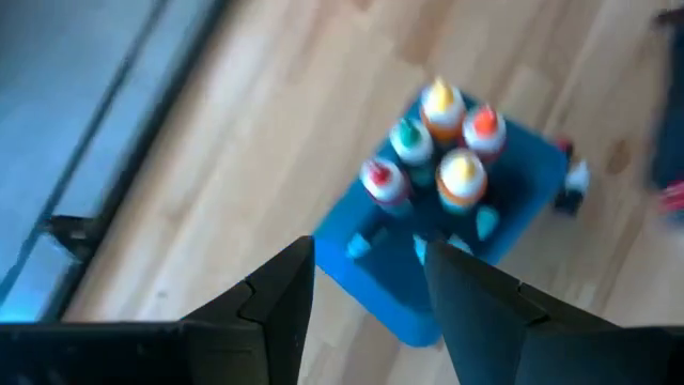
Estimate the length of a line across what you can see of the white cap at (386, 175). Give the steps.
Real size ≈ 2.6 cm
Endpoints: (367, 188), (397, 169)
Size in the image = √((397 − 367)² + (188 − 169)²) = 36 px
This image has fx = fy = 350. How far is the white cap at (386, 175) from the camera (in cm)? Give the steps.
Distance from the camera = focal length × real size ÷ size in the image = 350 × 2.6 ÷ 36 = 25.3 cm
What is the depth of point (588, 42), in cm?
32.1
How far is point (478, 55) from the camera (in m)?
0.348
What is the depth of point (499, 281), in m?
0.076
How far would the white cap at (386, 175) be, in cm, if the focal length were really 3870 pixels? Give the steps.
Distance from the camera = focal length × real size ÷ size in the image = 3870 × 2.6 ÷ 36 = 279.5 cm
